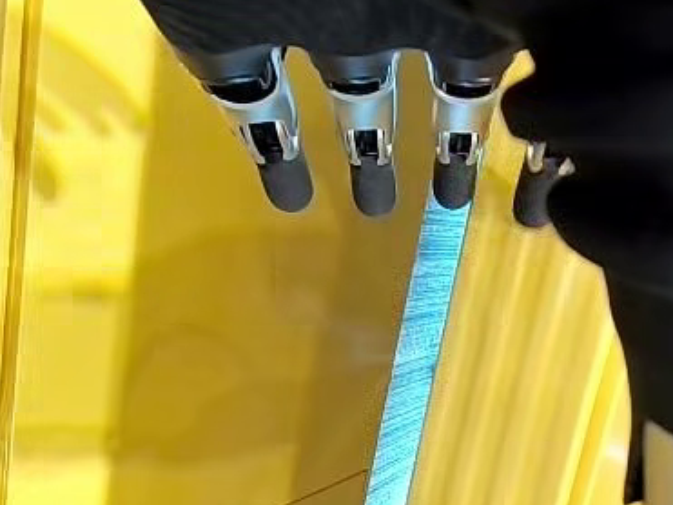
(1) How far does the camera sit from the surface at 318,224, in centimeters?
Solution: 49.8 centimeters
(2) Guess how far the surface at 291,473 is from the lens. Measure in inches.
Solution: 20.7 inches
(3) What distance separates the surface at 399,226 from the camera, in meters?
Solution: 0.582 meters
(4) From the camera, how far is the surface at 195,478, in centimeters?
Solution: 44.6 centimeters
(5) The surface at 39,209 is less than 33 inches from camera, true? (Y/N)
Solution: Y
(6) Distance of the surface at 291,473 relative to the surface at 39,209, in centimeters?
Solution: 31.6 centimeters
